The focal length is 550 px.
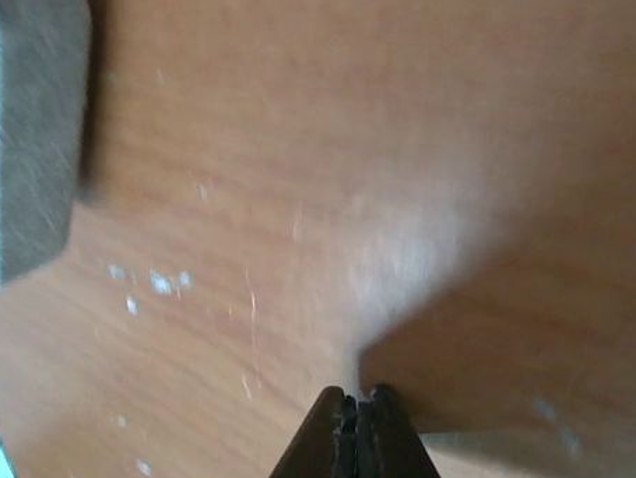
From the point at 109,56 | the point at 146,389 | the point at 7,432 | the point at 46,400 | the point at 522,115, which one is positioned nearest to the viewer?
the point at 522,115

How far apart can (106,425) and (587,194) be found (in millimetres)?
169

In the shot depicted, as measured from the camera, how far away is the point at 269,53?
77 mm

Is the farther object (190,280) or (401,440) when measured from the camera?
(190,280)

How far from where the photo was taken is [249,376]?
118 mm

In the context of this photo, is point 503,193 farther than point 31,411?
No

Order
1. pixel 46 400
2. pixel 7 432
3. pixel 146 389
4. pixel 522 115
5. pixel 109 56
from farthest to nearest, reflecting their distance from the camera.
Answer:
pixel 7 432 → pixel 46 400 → pixel 146 389 → pixel 109 56 → pixel 522 115

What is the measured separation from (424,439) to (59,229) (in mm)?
82

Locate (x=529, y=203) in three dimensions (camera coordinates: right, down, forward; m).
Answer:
(0.025, -0.004, 0.064)

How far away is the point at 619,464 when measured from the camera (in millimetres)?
72

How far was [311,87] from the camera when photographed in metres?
0.076

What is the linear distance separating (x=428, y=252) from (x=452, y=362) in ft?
0.061

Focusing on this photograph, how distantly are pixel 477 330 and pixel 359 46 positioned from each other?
42 mm

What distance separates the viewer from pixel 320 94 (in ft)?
0.246

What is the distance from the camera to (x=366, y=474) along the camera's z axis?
0.243 feet

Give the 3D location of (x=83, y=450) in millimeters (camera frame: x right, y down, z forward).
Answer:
(-86, 77, 207)

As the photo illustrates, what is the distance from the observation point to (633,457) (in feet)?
0.230

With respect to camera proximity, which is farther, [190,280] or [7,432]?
[7,432]

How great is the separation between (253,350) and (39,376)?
12.5 cm

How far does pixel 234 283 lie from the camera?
0.106m

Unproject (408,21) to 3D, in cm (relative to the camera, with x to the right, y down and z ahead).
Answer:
(1.1, -2.6, 6.3)

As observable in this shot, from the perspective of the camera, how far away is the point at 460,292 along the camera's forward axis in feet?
0.248
